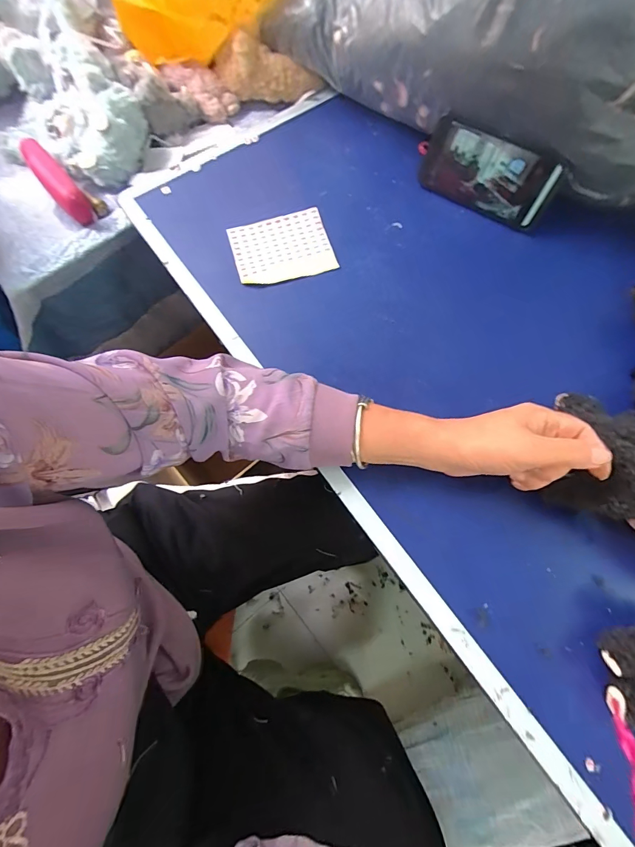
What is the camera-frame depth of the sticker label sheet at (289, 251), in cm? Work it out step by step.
Opposite edges: (235, 262), (329, 238)
Real size parallel to the image plane ≈ 12.4 cm
Size in the image = √((329 − 235)² + (262 − 238)²) = 97 px
Focal length ≈ 370 px
Distance = focal length × real size / size in the image = 370 × 12.4 / 97 = 47.3 cm
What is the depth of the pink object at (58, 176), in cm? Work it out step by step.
Opposite edges: (21, 139), (92, 224)
Real size parallel to the image plane ≈ 15.2 cm
Size in the image = √((92 − 21)² + (224 − 139)²) = 111 px
Distance = focal length × real size / size in the image = 370 × 15.2 / 111 = 50.7 cm
